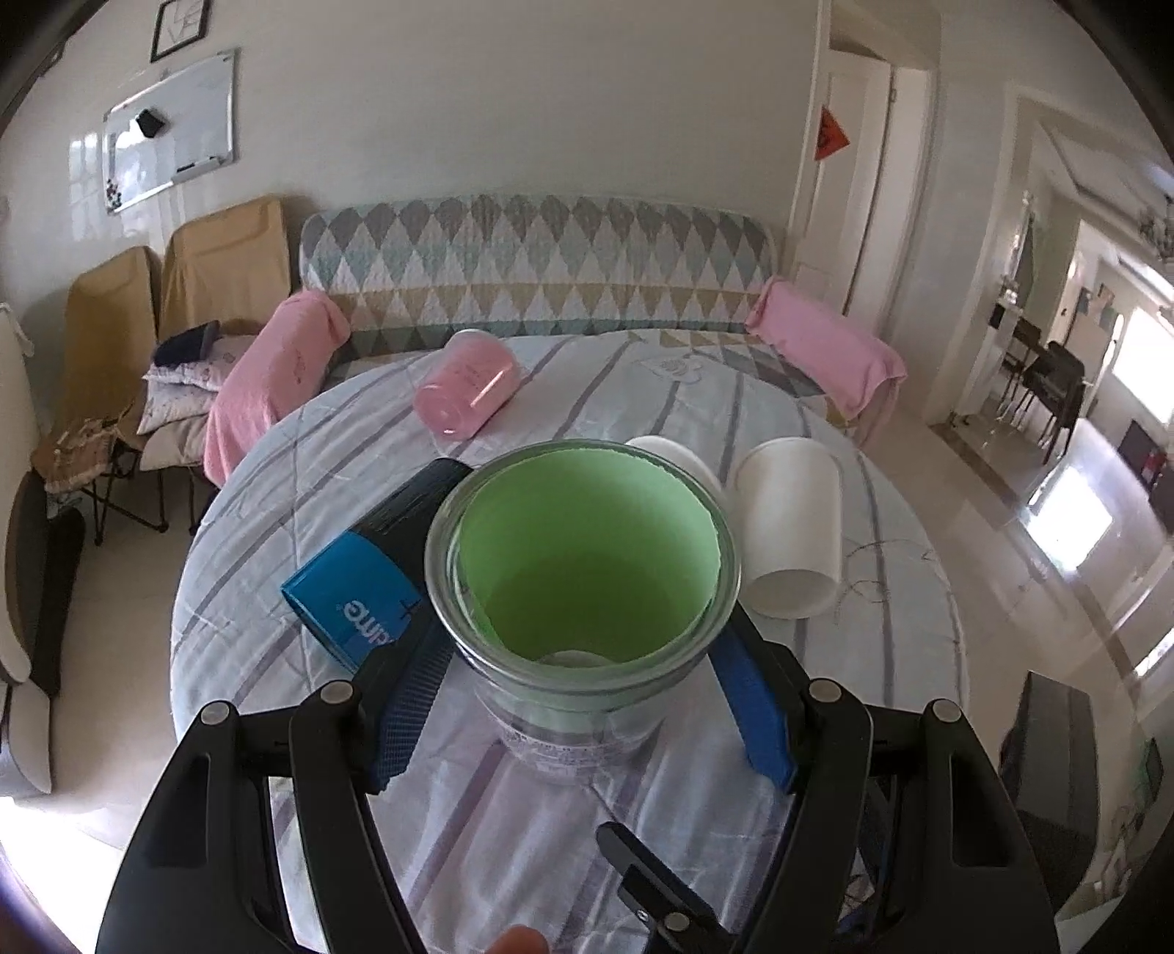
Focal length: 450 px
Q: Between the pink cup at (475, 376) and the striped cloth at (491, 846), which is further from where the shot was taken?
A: Comparing how far the striped cloth at (491, 846) and the pink cup at (475, 376) are from the camera, the farther is the pink cup.
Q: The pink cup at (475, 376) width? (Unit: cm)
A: In reality, the pink cup at (475, 376) is 5.8 centimetres wide.
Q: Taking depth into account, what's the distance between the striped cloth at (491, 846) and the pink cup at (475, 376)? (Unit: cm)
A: The striped cloth at (491, 846) and the pink cup at (475, 376) are 28.9 centimetres apart.
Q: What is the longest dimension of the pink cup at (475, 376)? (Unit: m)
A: The maximum extent of the pink cup at (475, 376) is roughly 0.085 metres.
